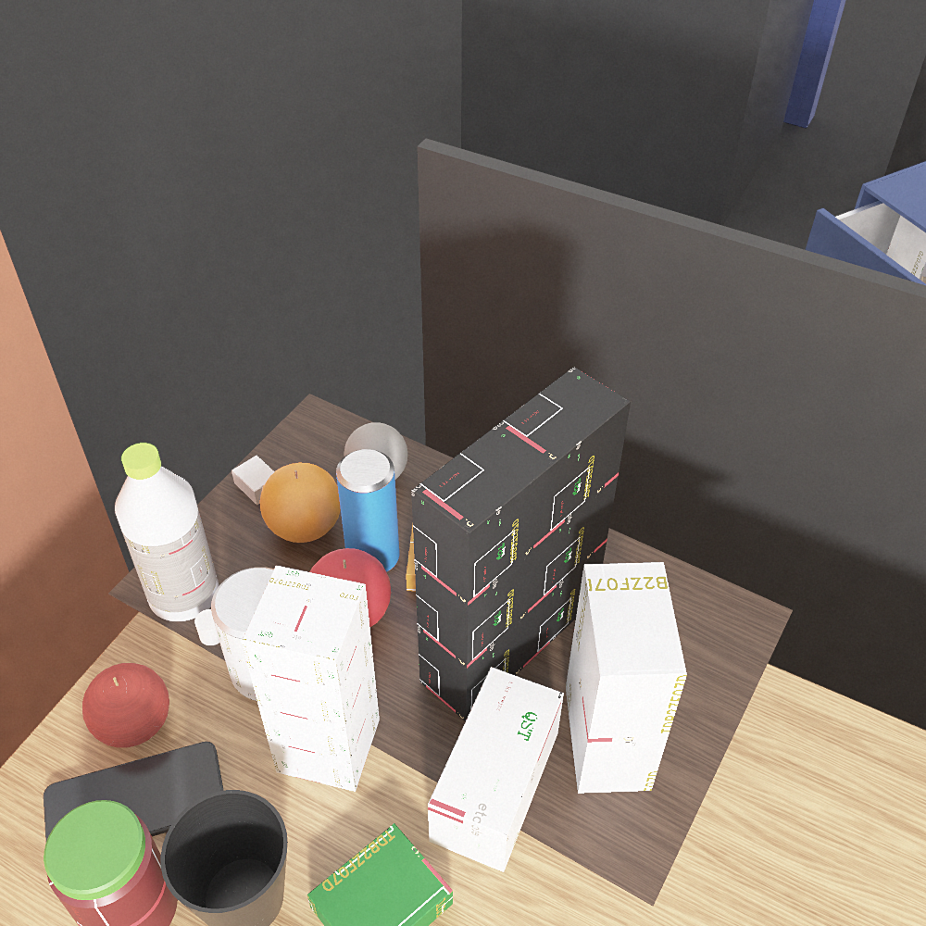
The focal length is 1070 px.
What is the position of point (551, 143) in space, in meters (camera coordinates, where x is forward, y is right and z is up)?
(2.766, 0.229, 0.827)

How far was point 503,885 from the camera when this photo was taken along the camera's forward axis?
85.0cm

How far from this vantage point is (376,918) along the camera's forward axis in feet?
2.64

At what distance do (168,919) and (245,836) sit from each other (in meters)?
0.08

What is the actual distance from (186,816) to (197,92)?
2.79m

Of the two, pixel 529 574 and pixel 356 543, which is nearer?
pixel 529 574

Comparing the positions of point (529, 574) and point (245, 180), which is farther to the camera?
point (245, 180)

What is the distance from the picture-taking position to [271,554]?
1071mm

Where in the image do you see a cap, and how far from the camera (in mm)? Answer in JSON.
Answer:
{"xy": [206, 628], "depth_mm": 981}

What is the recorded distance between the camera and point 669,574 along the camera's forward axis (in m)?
1.06

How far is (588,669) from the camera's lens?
2.699ft

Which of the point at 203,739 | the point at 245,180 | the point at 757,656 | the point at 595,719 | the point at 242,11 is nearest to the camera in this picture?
the point at 595,719

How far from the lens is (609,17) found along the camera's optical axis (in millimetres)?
2460

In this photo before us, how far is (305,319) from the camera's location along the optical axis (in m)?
2.47

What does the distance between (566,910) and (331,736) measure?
9.03 inches

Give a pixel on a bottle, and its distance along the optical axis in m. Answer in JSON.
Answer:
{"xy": [165, 536], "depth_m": 0.925}

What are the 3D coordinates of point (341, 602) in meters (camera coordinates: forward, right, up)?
(0.784, -0.089, -0.102)

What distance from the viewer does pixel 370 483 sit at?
958mm

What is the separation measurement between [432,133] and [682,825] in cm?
247.2
